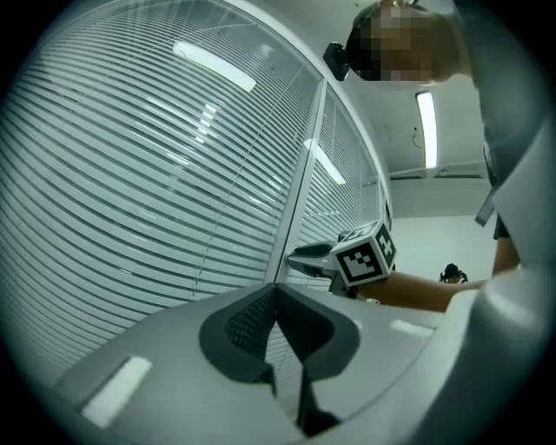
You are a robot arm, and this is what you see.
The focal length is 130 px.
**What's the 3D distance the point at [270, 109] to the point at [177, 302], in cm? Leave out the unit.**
53.5

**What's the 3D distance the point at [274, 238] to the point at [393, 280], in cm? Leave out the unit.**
25.8

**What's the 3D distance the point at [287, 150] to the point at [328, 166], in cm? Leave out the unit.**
22.9

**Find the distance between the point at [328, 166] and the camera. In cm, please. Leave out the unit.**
50.3

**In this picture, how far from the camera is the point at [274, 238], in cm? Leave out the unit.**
32.8

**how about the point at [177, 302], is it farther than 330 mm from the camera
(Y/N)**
N

